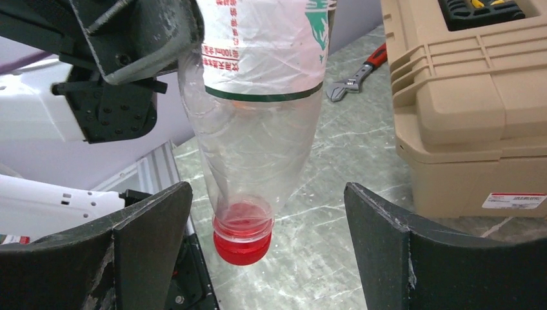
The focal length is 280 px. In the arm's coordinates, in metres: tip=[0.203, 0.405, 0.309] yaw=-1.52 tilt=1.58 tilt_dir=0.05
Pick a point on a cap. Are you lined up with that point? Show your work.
Cap: pixel (242, 254)
Spot straight below the gripper: (267, 188)
Gap right in the image ≈ -0.015 m
Gap up in the image ≈ -0.032 m
Image right, in the arm's axes = (cos(yaw), sin(yaw)) = (cos(-1.52), sin(-1.52)) = (0.051, -0.999)
Image up, in the arm's axes = (-sin(yaw), cos(yaw)) = (0.999, 0.051)
Move = gap right × image right + gap up × image up = -0.015 × (0.051, -0.999) + (-0.032) × (0.999, 0.051) = (-0.033, 0.013) m
New position = tip + move = (0.203, 0.405) + (-0.033, 0.013) = (0.170, 0.418) m
Length of the move = √((-0.033)² + 0.013²) = 0.035 m
Lined up (within 0.02 m)? 0.035 ≥ 0.02, so no
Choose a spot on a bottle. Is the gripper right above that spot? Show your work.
Bottle: pixel (251, 75)
Spot straight below the gripper: (267, 188)
Gap right in the image ≈ 0.024 m, after correcting for the viewing angle (in raw pixels, the point is left of the landing spot)
Gap up in the image ≈ -0.016 m, after correcting for the viewing angle (in raw pixels, the point is above the landing spot)
Image right, in the arm's axes = (cos(yaw), sin(yaw)) = (cos(-1.52), sin(-1.52)) = (0.051, -0.999)
Image up, in the arm's axes = (-sin(yaw), cos(yaw)) = (0.999, 0.051)
Move = gap right × image right + gap up × image up = 0.024 × (0.051, -0.999) + (-0.016) × (0.999, 0.051) = (-0.015, -0.025) m
New position = tip + move = (0.203, 0.405) + (-0.015, -0.025) = (0.188, 0.380) m
Length of the move = √((-0.015)² + (-0.025)²) = 0.029 m
Lined up (within 0.02 m)? 0.029 ≥ 0.02, so no
